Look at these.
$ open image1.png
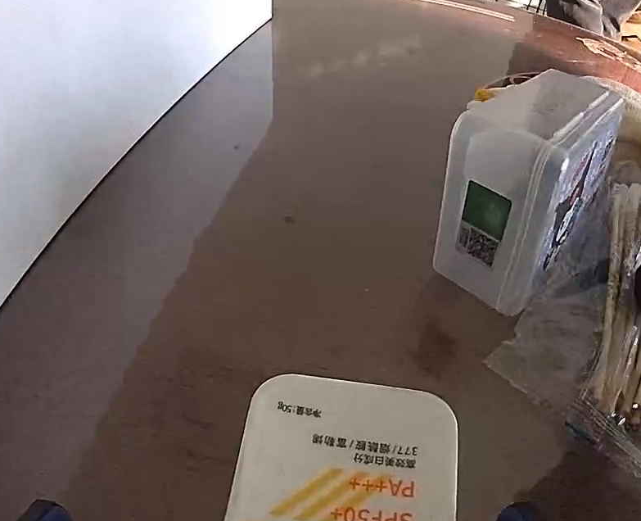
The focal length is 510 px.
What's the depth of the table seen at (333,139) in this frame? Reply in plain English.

Seen from the camera, the table seen at (333,139) lies at a depth of 255mm.

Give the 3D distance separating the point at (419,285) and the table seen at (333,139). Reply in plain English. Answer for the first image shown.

The vector from the point at (419,285) to the table seen at (333,139) has a length of 104mm.

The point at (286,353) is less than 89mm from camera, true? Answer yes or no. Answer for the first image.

No.

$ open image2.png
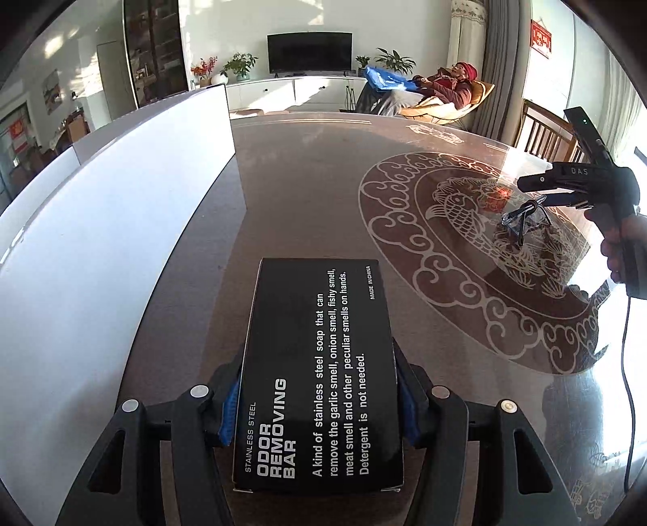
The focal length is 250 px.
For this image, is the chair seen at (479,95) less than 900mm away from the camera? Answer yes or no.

No.

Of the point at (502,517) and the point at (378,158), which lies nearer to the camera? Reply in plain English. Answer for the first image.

Between the point at (502,517) and the point at (378,158), the lens is nearest to the point at (502,517).

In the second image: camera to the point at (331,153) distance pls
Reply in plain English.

As far as I can tell, the point at (331,153) is 319mm from the camera.

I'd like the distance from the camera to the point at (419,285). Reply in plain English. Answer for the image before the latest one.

The estimated depth of the point at (419,285) from the camera is 184mm.

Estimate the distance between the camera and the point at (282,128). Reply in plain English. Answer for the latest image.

From where the picture was taken, the point at (282,128) is about 397mm away.

